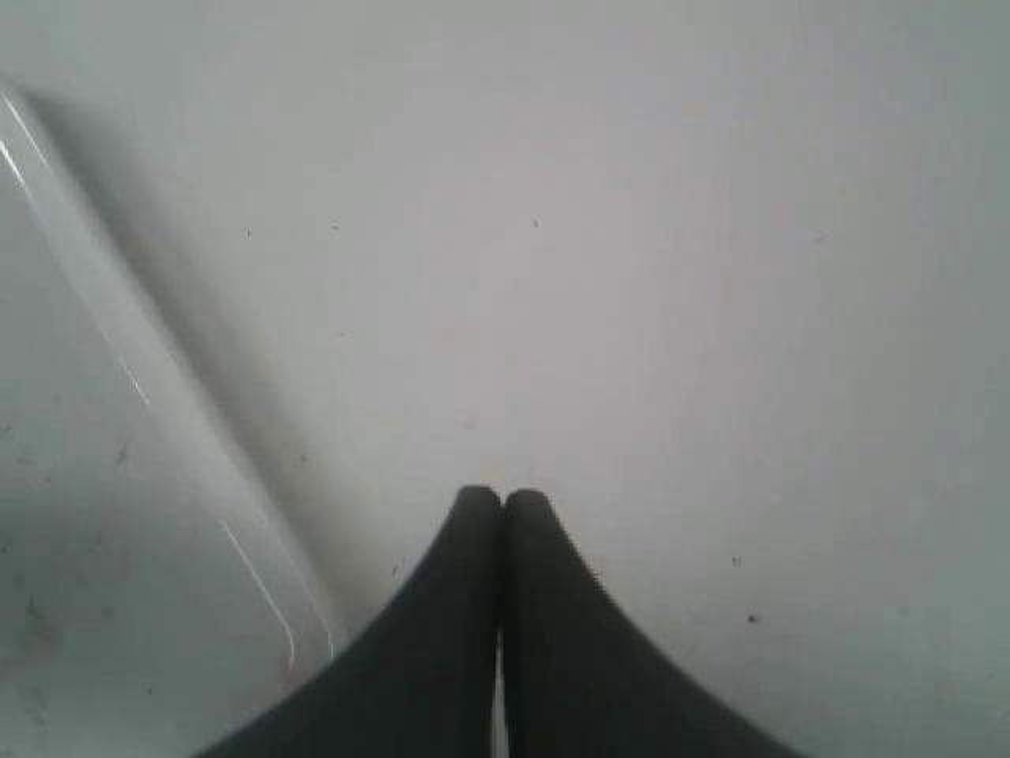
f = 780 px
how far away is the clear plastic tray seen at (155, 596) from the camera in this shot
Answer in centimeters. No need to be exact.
about 24 cm
